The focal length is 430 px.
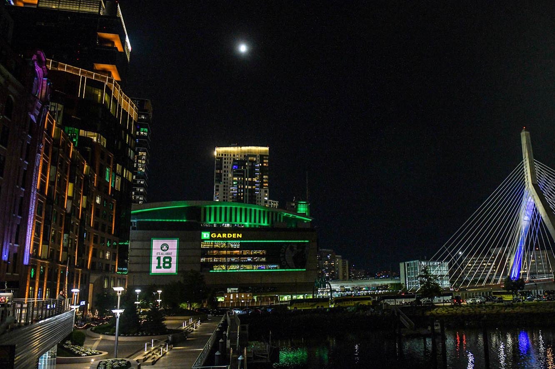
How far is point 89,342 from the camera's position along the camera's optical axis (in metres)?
37.3

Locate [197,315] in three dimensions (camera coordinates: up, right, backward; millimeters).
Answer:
(-20863, -12683, -68688)

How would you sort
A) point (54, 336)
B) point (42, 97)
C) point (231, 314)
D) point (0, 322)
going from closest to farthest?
1. point (0, 322)
2. point (54, 336)
3. point (42, 97)
4. point (231, 314)

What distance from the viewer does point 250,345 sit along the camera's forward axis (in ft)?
170

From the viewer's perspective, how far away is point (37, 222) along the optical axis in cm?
4934

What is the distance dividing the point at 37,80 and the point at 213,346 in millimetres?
29816

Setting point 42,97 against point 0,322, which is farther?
point 42,97

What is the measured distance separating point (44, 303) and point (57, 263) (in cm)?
4284

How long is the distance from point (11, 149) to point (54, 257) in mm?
25016

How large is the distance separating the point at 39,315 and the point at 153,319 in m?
23.1

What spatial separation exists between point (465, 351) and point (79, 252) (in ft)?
193

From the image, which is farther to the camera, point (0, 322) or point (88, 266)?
point (88, 266)

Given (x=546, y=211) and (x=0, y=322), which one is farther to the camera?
(x=546, y=211)

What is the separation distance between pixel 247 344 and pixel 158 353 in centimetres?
2166

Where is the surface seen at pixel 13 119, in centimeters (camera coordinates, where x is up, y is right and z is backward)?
(548, -2220, -3641)

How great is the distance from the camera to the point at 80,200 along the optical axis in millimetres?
70625

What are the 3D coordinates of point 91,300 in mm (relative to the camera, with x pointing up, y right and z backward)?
(-20900, -33447, -77688)

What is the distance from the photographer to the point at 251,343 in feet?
183

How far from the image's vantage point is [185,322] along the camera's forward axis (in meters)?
55.6

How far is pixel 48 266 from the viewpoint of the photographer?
2130 inches

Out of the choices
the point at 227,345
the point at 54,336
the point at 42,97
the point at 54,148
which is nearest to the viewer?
the point at 54,336

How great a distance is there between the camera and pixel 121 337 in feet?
123

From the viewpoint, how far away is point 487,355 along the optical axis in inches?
1842
